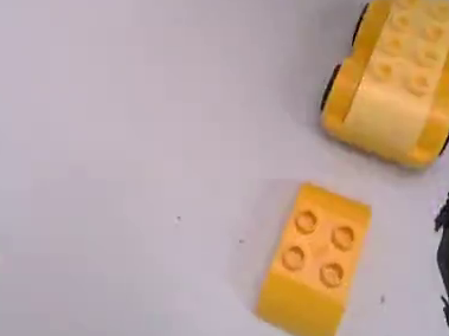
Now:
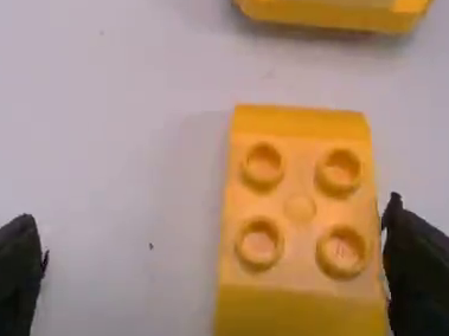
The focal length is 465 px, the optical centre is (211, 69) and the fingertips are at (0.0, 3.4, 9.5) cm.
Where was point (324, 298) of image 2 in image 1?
[318, 293]
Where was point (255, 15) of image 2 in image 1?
[330, 132]
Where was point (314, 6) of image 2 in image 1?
[364, 139]
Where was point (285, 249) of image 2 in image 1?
[306, 265]
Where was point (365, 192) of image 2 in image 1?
[353, 250]
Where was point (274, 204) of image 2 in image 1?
[307, 241]
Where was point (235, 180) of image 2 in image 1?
[291, 222]
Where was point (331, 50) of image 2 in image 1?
[371, 164]
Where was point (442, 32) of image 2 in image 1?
[448, 170]
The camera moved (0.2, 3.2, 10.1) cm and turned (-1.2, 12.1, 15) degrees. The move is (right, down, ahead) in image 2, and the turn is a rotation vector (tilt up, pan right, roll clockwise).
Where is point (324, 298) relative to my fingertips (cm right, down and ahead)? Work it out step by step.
Match in image 1: (318, 293)
Lens distortion: small
With the camera's turn undone = (318, 293) rotated by (1.2, -12.1, -15) degrees = (269, 252)
Disparity in x = 269 - 324 = -55 px
Pixels from centre = 269 - 211 = 58 px
Depth = (focal length * move right - pixels from centre * move ahead) / disparity = (465 * 0.2 - 58 * 10.1) / (-55) = (93 - 585.8) / (-55) = -492.8 / (-55) = 9.0 cm
Right of the camera = (x - centre x) * depth / focal length = (324 - 211) * 9.0 / 465 = 2.2 cm
Down from the camera = (y - centre y) * depth / focal length = (298 - 69) * 9.0 / 465 = 4.4 cm
From the fingertips = (right, down, depth) - fingertips = (2.2, 4.4, 9.0) - (0.0, 3.4, 9.5) = (2.2, 1.0, -0.5) cm
Between the fingers? maybe
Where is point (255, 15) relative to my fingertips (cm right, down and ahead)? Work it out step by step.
Match in image 1: (330, 132)
Lens distortion: small
With the camera's turn undone = (330, 132) rotated by (1.2, -12.1, -15) degrees = (241, 101)
Disparity in y = 101 - 15 = 86 px
Pixels from centre = 101 - 69 = 32 px
Depth = (focal length * move down - pixels from centre * move ahead) / disparity = (465 * 3.2 - 32 * 10.1) / 86 = (1488 - 323.2) / 86 = 1164.8 / 86 = 13.5 cm
Right of the camera = (x - centre x) * depth / focal length = (255 - 211) * 13.5 / 465 = 1.3 cm
Down from the camera = (y - centre y) * depth / focal length = (15 - 69) * 13.5 / 465 = -1.6 cm
From the fingertips = (right, down, depth) - fingertips = (1.3, -1.6, 13.5) - (0.0, 3.4, 9.5) = (1.3, -5.0, 4.0) cm
Between the fingers? no
